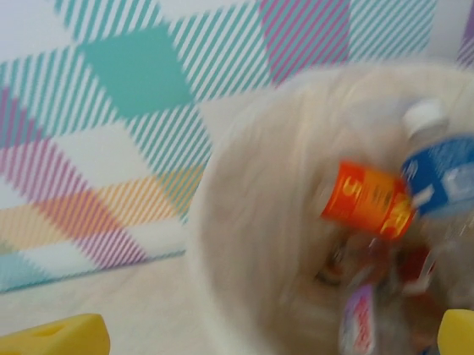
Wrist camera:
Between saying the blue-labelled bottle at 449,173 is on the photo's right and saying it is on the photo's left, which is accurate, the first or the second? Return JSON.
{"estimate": "the first"}
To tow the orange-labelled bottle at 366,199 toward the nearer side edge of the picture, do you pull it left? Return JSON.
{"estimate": "no"}
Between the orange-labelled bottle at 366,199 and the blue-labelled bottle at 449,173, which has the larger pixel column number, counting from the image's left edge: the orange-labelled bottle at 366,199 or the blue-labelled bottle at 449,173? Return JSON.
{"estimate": "the blue-labelled bottle"}
